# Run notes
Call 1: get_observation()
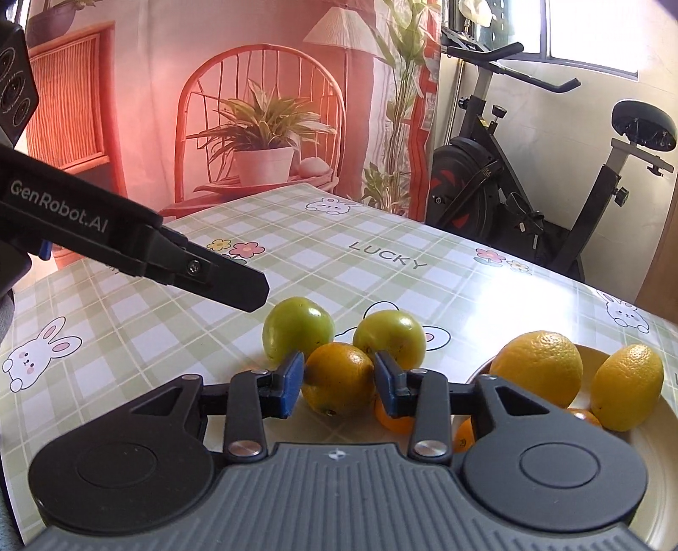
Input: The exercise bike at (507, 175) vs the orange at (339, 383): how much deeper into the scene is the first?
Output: 30.1 inches
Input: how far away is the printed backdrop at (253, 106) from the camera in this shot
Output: 23.1 inches
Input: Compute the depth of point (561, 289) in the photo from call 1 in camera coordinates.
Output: 11.8 inches
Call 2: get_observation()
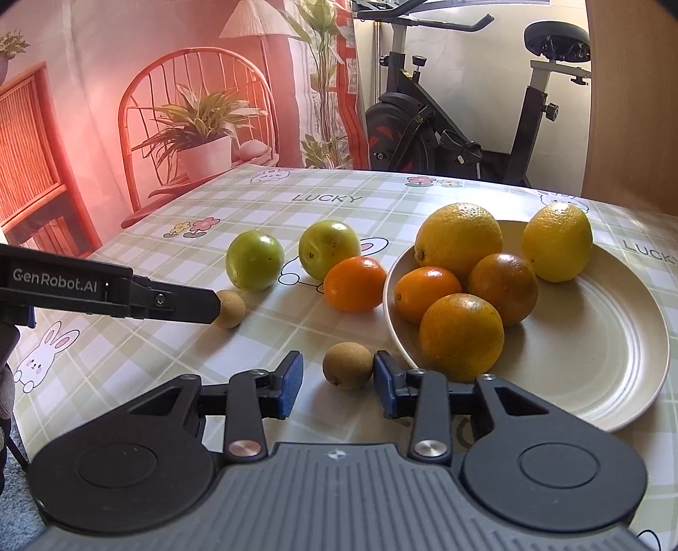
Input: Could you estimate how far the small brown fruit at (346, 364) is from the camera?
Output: 5.4 inches
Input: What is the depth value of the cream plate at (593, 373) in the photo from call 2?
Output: 5.1 inches
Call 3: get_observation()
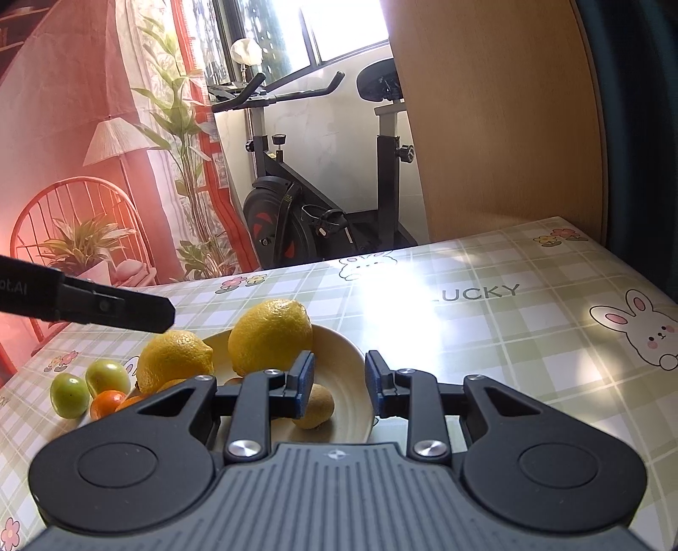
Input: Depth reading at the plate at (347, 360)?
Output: 7.6 inches
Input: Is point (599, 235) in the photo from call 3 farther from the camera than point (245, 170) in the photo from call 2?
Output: no
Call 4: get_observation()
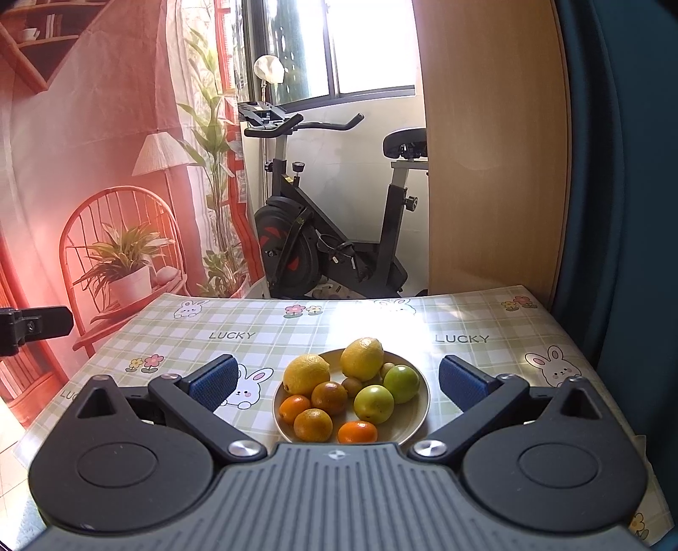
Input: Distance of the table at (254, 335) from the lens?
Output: 21.8 inches
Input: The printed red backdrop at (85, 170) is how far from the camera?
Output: 23.0 inches
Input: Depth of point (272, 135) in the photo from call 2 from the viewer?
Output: 30.1 inches
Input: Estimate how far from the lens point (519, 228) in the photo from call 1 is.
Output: 28.9 inches
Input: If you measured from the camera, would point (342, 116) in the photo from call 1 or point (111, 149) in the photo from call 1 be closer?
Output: point (111, 149) in the photo from call 1
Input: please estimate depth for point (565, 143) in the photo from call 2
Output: 34.8 inches
